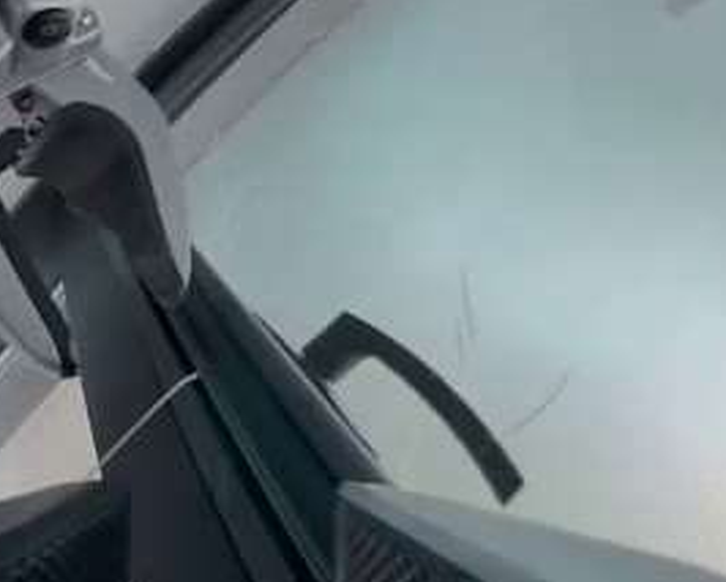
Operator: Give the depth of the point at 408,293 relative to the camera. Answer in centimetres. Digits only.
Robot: 26.0
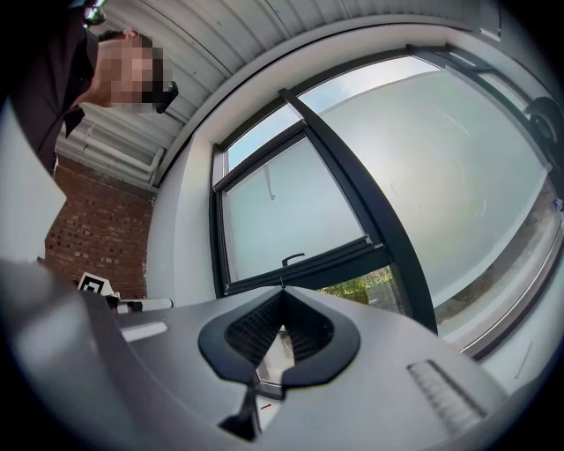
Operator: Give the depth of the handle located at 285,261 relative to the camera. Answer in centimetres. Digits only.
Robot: 61.6
